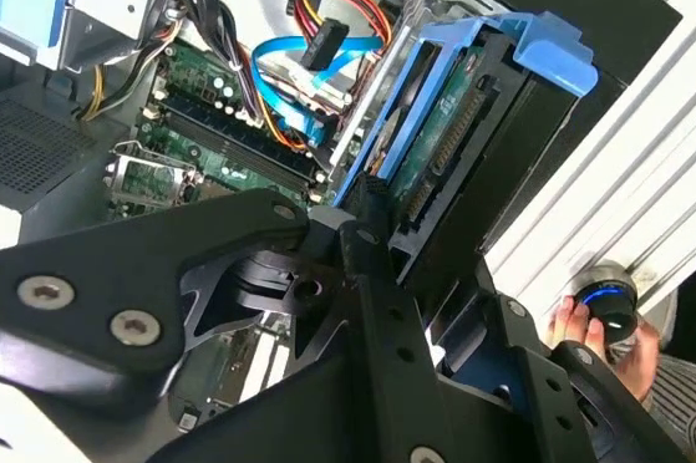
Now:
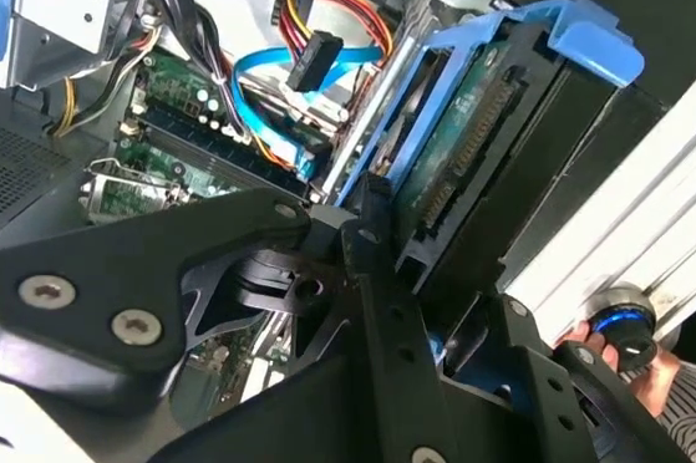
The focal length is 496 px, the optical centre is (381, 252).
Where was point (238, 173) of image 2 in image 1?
[250, 155]
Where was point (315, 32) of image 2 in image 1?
[326, 19]
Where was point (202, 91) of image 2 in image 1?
[218, 79]
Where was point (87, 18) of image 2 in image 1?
[130, 8]
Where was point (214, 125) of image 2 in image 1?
[229, 110]
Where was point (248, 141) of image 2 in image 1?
[260, 124]
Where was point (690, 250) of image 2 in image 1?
[669, 230]
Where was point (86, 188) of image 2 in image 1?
[110, 168]
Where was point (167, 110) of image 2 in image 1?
[186, 96]
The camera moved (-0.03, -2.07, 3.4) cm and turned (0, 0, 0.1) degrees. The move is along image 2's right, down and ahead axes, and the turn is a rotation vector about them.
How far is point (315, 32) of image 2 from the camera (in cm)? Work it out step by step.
Match in image 1: (326, 19)
Lens distortion: small
With the camera's turn undone = (326, 19) rotated by (0, 0, -0.1) degrees = (326, 19)
Shift in y = 19 - 32 = -13 px
Pixels from centre = 19 - 252 = -233 px
Depth = (focal length * move down - pixels from centre * move ahead) / shift = (496 * (-2.07) - (-233) * 3.4) / (-13) = (-1026.72 - (-792.2)) / (-13) = -234.52 / (-13) = 18.0 cm
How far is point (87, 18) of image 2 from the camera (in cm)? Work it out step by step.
Match in image 1: (130, 8)
Lens distortion: small
With the camera's turn undone = (130, 8) rotated by (0, 0, -0.1) degrees = (130, 8)
Shift in x = 130 - 87 = 43 px
Pixels from centre = 130 - 381 = -251 px
Depth = (focal length * move right - pixels from centre * move ahead) / shift = (496 * (-0.03) - (-251) * 3.4) / 43 = (-14.88 - (-853.4)) / 43 = 838.52 / 43 = 19.5 cm
